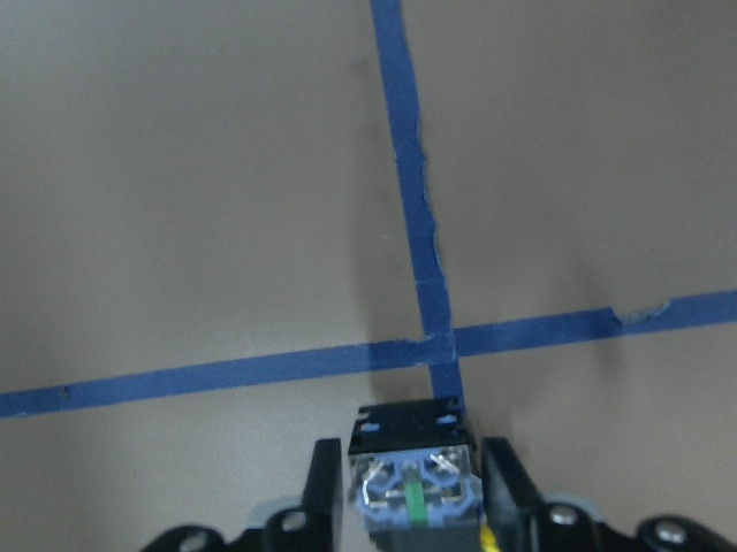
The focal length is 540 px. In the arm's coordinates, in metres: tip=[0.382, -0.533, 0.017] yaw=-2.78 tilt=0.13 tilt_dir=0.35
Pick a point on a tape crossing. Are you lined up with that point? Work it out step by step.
Tape crossing: at (435, 345)
Spot straight below the gripper: (410, 470)
Offset right in the picture: about 0.007 m
Offset up in the picture: about 0.034 m
Picture right, in the arm's axes = (cos(yaw), sin(yaw)) = (cos(-2.78), sin(-2.78)) = (-0.935, -0.354)
Picture up, in the arm's axes = (-sin(yaw), cos(yaw)) = (0.354, -0.935)
Move = offset right * picture right + offset up * picture up = 0.007 * (-0.935, -0.354) + 0.034 * (0.354, -0.935) = (0.005, -0.034) m
Goal = tip + move = (0.382, -0.533) + (0.005, -0.034) = (0.387, -0.567) m
Length of the move = sqrt(0.005^2 + (-0.034)^2) = 0.034 m
Lined up (within 0.02 m)? 0.034 >= 0.02, so no
